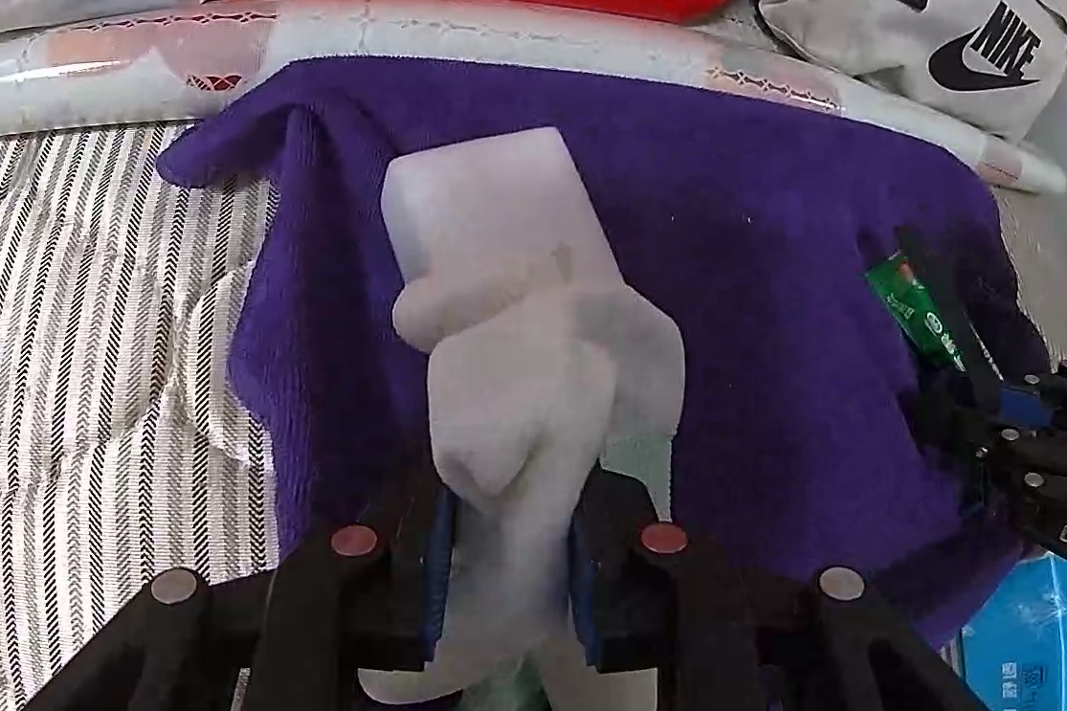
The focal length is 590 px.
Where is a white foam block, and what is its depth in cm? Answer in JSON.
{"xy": [501, 217], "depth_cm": 14.8}
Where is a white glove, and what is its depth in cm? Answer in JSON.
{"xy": [549, 399], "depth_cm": 9.1}
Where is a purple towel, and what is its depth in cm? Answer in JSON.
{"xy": [779, 208], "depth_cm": 22.9}
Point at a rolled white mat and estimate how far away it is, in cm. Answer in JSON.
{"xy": [33, 83], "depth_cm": 14.7}
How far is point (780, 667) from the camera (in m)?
0.062
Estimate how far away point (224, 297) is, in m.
0.164
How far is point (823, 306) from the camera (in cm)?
20.9
